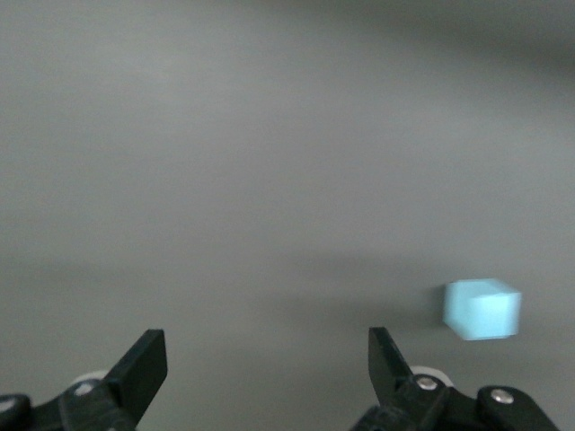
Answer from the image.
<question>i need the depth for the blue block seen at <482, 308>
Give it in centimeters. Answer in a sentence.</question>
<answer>It's about 47.2 cm away.</answer>
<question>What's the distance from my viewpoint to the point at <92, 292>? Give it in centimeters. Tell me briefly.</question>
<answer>About 48.3 cm from the camera.</answer>
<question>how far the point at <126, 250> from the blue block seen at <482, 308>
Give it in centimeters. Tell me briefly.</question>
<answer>approx 49.5 cm</answer>
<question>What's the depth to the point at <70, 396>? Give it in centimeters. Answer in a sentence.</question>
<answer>That's 10.3 cm.</answer>
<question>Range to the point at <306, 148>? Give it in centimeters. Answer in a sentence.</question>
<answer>It's about 46.8 cm away.</answer>
